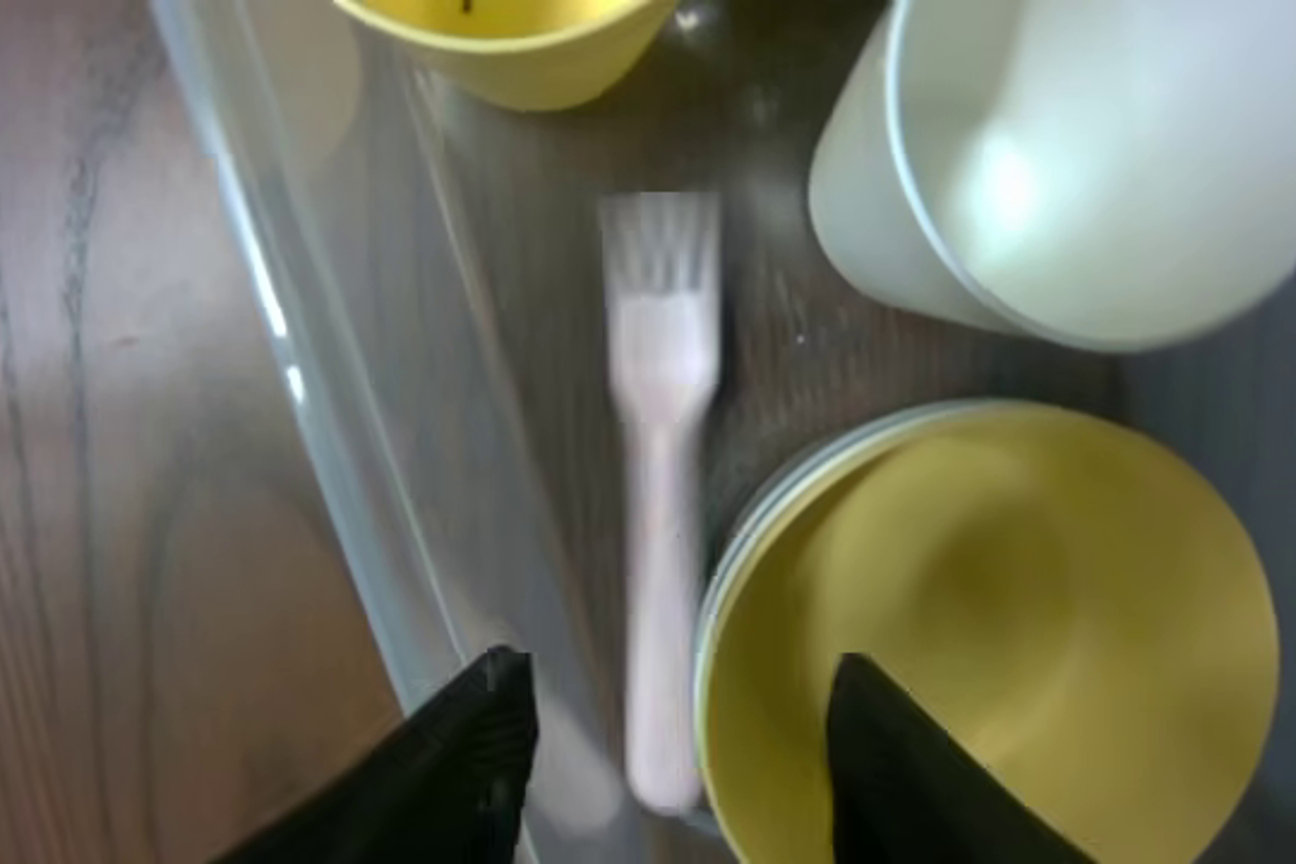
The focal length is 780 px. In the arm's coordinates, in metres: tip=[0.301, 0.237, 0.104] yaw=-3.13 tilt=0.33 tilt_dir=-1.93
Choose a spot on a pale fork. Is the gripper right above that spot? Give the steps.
Pale fork: pixel (663, 481)
Spot straight below the gripper: (621, 505)
Error right in the picture ≈ 0.010 m
Error up in the picture ≈ 0.008 m
Picture right, in the arm's axes = (cos(yaw), sin(yaw)) = (cos(-3.13), sin(-3.13)) = (-1.000, -0.012)
Picture up, in the arm's axes = (-sin(yaw), cos(yaw)) = (0.012, -1.000)
Move = error right · picture right + error up · picture up = 0.010 · (-1.000, -0.012) + 0.008 · (0.012, -1.000) = (-0.010, -0.008) m
New position = tip + move = (0.301, 0.237) + (-0.010, -0.008) = (0.291, 0.229) m
Length of the move = √((-0.010)² + (-0.008)²) = 0.013 m
Lined up (within 0.02 m)? 0.013 < 0.02, so yes
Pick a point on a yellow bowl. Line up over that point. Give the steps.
Yellow bowl: pixel (990, 649)
Spot straight below the gripper: (621, 505)
Error right in the picture ≈ 0.095 m
Error up in the picture ≈ -0.035 m
Picture right, in the arm's axes = (cos(yaw), sin(yaw)) = (cos(-3.13), sin(-3.13)) = (-1.000, -0.012)
Picture up, in the arm's axes = (-sin(yaw), cos(yaw)) = (0.012, -1.000)
Move = error right · picture right + error up · picture up = 0.095 · (-1.000, -0.012) + (-0.035) · (0.012, -1.000) = (-0.095, 0.034) m
New position = tip + move = (0.301, 0.237) + (-0.095, 0.034) = (0.206, 0.271) m
Length of the move = √((-0.095)² + 0.034²) = 0.101 m
Already lined up (within 0.02 m)? 0.101 ≥ 0.02, so no
